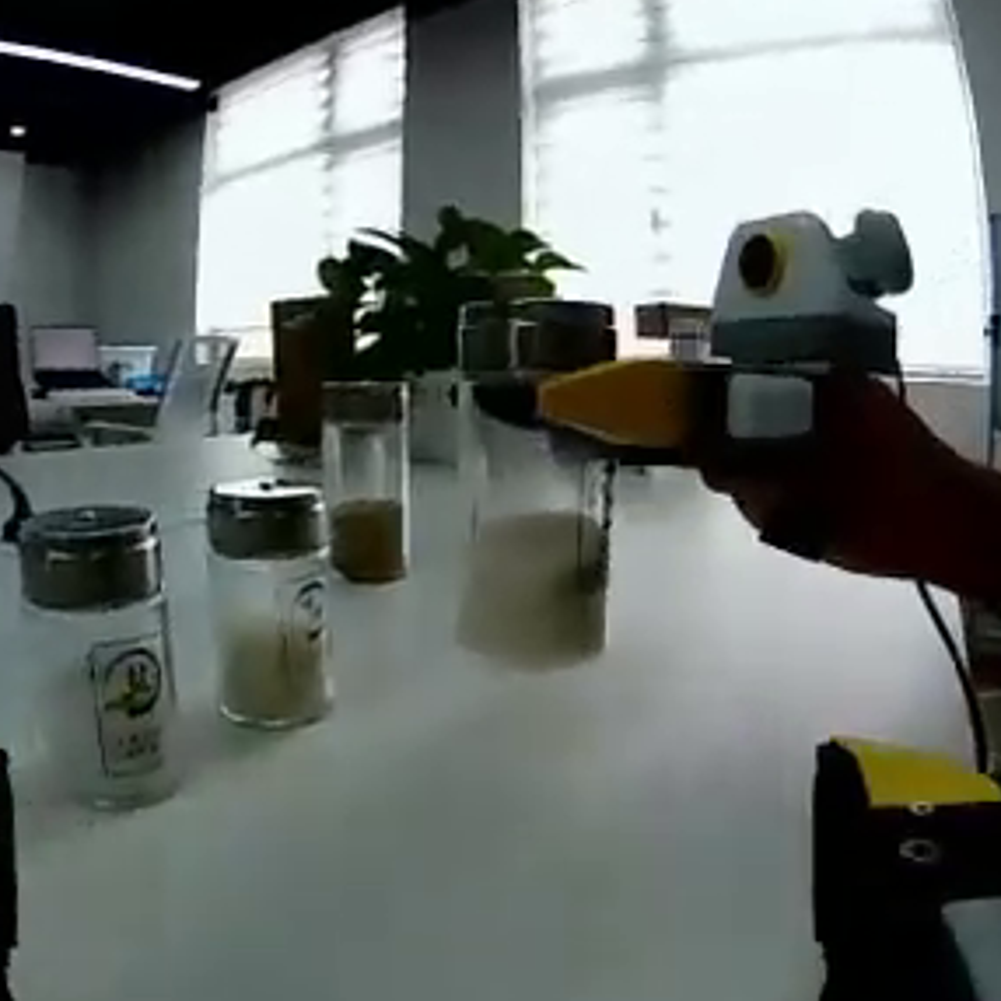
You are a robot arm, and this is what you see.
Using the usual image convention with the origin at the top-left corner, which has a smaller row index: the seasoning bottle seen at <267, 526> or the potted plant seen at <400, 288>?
the potted plant

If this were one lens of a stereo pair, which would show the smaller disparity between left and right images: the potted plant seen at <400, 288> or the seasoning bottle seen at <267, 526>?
the potted plant

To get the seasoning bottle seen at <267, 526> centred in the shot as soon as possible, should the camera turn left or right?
left

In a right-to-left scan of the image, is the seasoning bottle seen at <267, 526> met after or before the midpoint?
after

